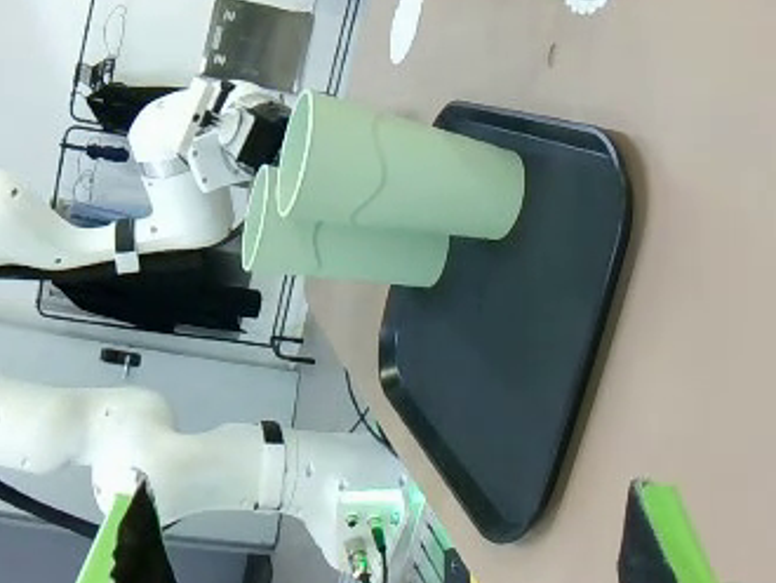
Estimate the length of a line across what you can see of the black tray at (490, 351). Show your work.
Real size ~ 26.4 cm
Edges: (450, 485), (549, 119)
Apparent size = sqrt((549 - 450)**2 + (485 - 119)**2) = 379 px
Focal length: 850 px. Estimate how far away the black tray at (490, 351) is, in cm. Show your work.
Distance from the camera = focal length * real size / apparent size = 850 * 26.4 / 379 = 59.2 cm
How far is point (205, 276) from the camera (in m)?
4.253
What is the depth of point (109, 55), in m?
3.950
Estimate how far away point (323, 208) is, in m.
0.545
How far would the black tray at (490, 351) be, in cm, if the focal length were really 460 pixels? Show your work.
Distance from the camera = focal length * real size / apparent size = 460 * 26.4 / 379 = 32.0 cm
